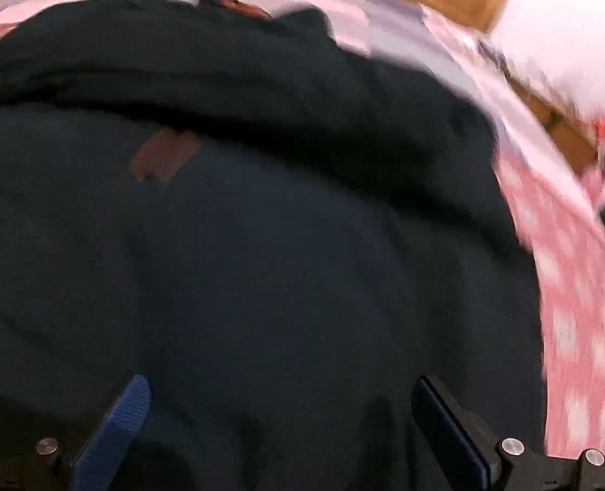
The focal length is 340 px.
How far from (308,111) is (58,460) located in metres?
0.19

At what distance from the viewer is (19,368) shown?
0.08m

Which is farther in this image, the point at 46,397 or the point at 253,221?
the point at 253,221

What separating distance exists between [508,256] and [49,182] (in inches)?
10.95

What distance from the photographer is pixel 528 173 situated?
45.2 centimetres

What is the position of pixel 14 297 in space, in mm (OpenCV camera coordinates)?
(-117, 17, 97)

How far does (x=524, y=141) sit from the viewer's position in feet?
1.96

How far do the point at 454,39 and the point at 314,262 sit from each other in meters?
1.67

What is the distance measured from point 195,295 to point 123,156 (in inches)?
3.82

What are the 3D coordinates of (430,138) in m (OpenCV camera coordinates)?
(0.080, -0.069, 0.192)

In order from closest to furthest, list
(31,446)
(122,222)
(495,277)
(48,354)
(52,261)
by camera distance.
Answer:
(31,446), (48,354), (52,261), (122,222), (495,277)

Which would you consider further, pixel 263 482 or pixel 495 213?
pixel 495 213

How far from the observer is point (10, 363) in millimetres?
81

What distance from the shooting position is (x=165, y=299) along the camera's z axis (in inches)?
4.67

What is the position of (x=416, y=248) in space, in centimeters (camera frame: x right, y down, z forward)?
(6.1, 0.1, 17.1)

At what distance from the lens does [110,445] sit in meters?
0.07

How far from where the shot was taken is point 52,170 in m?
0.14

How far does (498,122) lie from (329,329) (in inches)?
26.85

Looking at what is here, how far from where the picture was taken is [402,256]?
0.17 meters

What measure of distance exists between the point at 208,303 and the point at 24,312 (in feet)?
0.26

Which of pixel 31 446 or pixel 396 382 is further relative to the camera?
pixel 396 382

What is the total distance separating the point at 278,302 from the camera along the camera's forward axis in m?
0.13

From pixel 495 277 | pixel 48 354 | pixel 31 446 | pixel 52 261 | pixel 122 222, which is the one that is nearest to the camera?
pixel 31 446
